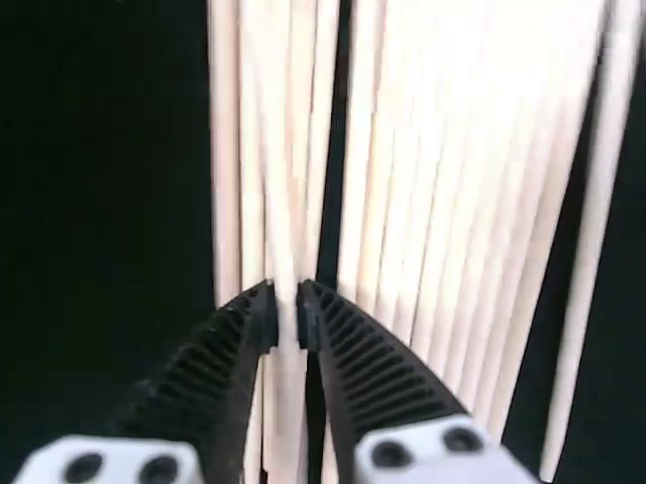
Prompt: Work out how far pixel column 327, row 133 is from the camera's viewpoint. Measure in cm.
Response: 11.8 cm

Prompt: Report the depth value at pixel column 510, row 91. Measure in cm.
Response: 11.8 cm

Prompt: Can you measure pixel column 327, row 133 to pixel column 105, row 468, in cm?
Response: 8.5 cm

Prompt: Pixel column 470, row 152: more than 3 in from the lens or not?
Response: yes

